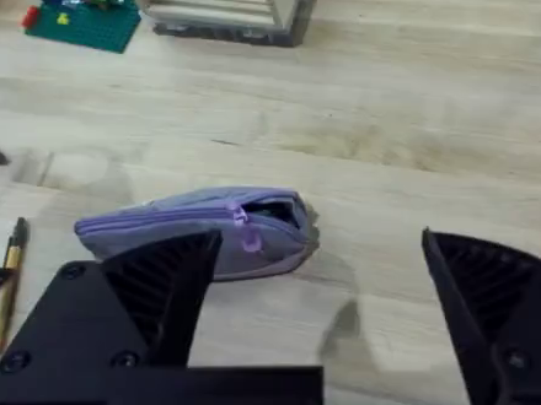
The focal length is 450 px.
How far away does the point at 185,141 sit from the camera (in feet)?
1.773

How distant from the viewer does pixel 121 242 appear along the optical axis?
0.424 metres

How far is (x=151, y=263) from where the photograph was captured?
0.512 ft

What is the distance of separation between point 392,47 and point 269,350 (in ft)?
1.202

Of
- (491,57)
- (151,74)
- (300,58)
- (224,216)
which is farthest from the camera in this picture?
(151,74)

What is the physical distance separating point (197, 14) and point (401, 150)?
291 mm

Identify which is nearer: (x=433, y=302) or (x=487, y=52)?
(x=433, y=302)

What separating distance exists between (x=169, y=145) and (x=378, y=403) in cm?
35.9

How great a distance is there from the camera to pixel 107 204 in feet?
1.756

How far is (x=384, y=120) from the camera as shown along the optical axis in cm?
48.8

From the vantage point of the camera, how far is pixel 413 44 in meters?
0.512

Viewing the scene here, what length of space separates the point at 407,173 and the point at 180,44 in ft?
1.114

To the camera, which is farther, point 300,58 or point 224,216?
point 300,58

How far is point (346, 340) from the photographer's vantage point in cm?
42.1

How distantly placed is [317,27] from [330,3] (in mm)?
40

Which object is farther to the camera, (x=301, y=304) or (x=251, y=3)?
(x=251, y=3)

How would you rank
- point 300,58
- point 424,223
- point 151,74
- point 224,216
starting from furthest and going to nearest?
point 151,74 → point 300,58 → point 424,223 → point 224,216

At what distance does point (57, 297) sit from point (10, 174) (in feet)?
1.703

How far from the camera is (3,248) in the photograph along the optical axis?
21.62 inches

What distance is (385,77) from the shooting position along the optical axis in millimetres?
506

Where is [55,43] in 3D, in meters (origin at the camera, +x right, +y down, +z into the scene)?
(-0.291, -0.218, 0.647)

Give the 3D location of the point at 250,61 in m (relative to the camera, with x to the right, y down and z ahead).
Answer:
(-0.024, -0.174, 0.559)

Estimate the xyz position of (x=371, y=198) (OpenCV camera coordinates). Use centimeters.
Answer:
(10.6, -0.5, 46.2)
